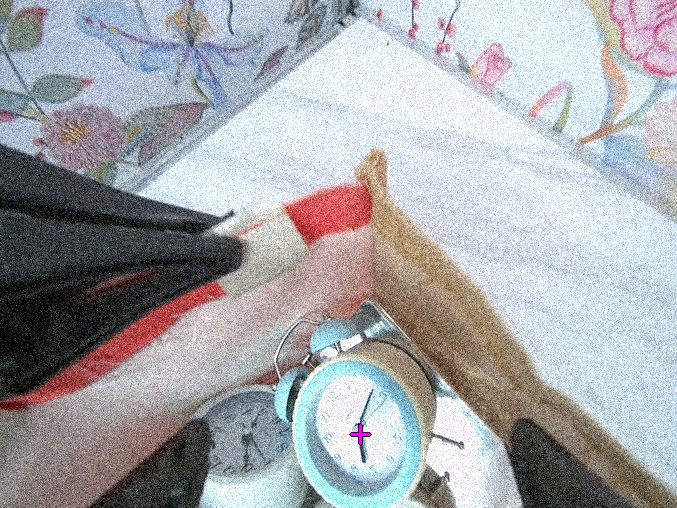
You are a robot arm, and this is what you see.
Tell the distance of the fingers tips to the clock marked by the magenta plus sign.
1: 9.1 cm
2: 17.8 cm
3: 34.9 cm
1

